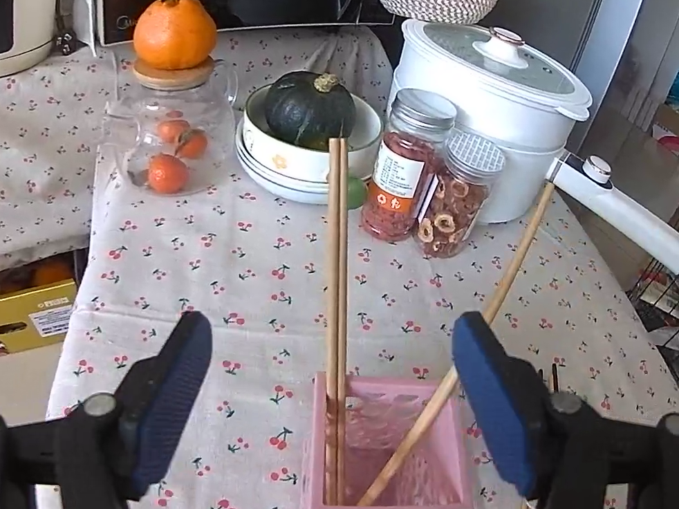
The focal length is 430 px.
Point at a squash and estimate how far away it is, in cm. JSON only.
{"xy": [308, 107], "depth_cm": 42.0}
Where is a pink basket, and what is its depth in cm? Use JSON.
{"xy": [431, 482], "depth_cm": 19.4}
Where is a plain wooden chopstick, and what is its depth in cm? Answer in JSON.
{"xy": [435, 404], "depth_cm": 20.2}
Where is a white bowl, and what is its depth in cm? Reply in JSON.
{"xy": [301, 163], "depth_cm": 40.7}
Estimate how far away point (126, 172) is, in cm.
42.1
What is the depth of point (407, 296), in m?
0.385
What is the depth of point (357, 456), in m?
0.258
